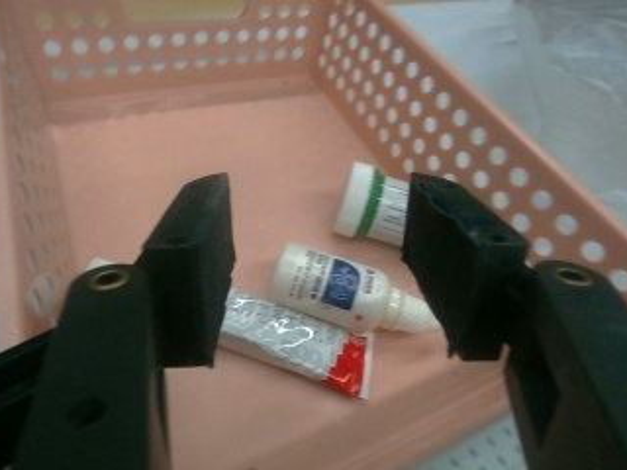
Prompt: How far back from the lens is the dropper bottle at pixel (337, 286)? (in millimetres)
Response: 191 mm

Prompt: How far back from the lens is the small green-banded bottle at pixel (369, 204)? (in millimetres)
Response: 221 mm

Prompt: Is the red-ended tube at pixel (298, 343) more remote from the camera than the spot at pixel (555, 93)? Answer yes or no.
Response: no

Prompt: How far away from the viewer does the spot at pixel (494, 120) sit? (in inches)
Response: 8.1 in

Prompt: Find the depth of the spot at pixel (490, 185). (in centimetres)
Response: 21.4 cm

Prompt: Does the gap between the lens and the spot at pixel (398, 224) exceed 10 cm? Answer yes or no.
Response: yes

